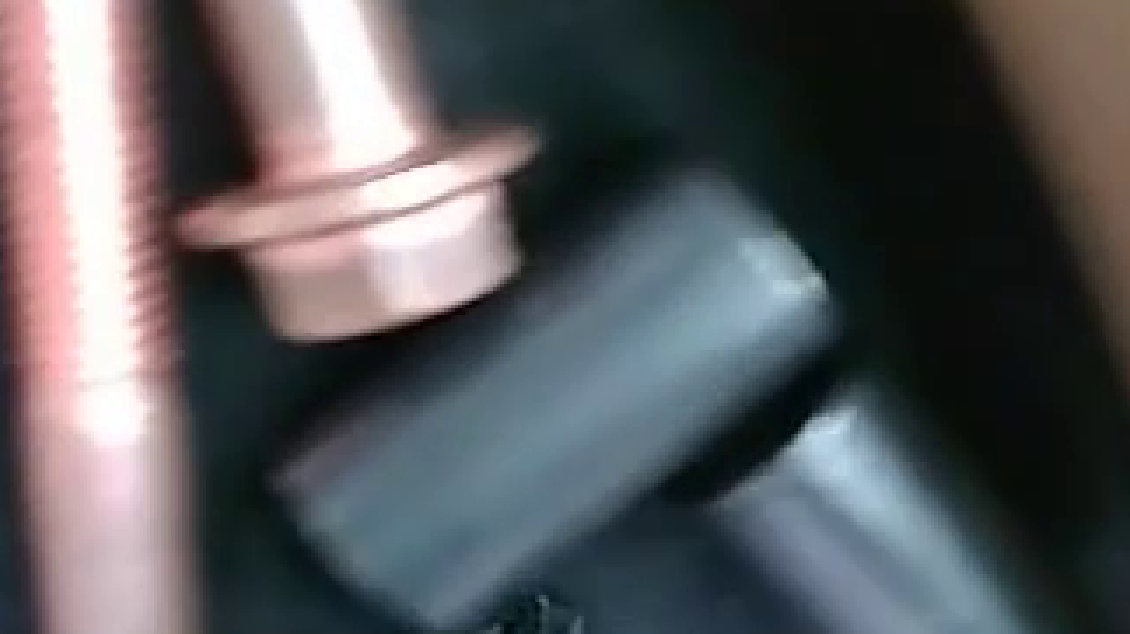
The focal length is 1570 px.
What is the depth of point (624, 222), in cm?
10.6
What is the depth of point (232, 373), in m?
0.113
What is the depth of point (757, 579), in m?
0.128
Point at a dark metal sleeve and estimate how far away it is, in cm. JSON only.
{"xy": [571, 397], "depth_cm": 10.6}
